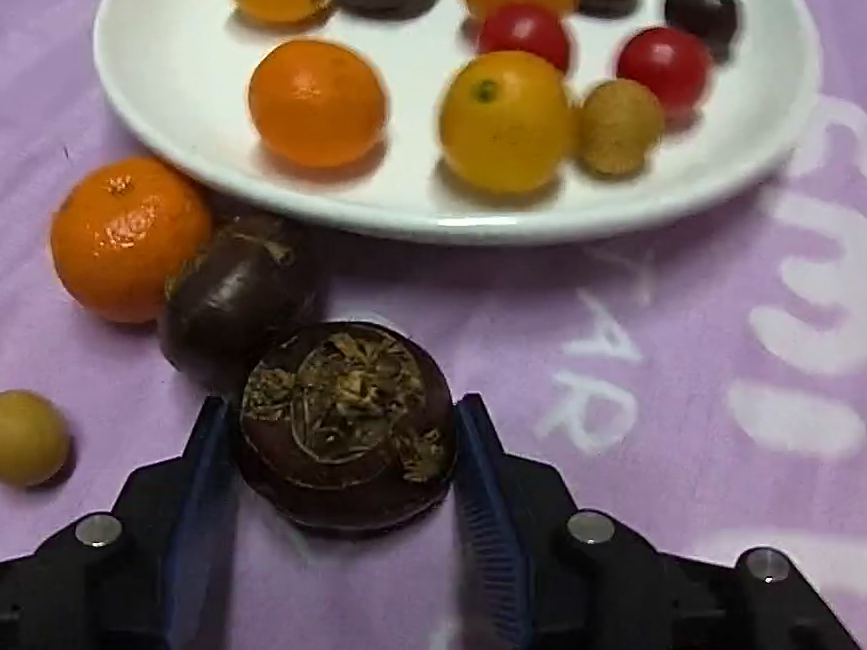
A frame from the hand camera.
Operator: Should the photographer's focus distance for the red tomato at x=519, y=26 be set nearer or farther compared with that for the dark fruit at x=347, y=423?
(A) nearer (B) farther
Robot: B
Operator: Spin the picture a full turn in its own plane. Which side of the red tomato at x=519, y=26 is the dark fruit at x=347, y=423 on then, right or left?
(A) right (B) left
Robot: B
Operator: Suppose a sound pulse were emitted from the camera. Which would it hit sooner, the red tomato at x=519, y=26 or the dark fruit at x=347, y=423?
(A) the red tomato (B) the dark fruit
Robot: B
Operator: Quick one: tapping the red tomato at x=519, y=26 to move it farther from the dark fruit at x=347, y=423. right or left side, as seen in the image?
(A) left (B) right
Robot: A
